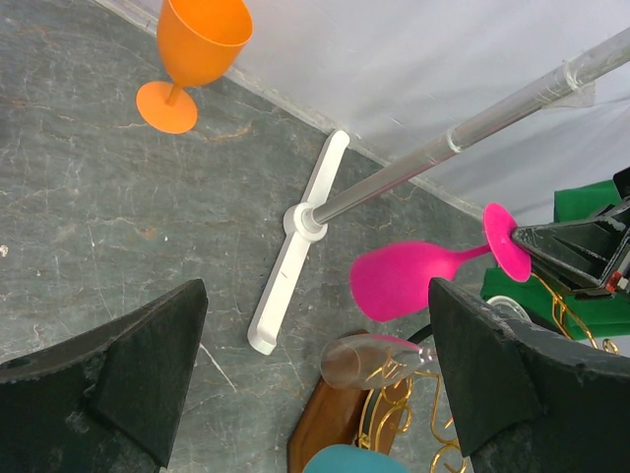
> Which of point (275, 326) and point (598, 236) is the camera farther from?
point (275, 326)
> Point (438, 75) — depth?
20 inches
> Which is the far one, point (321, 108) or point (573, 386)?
point (321, 108)
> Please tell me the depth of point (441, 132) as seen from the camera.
24 inches
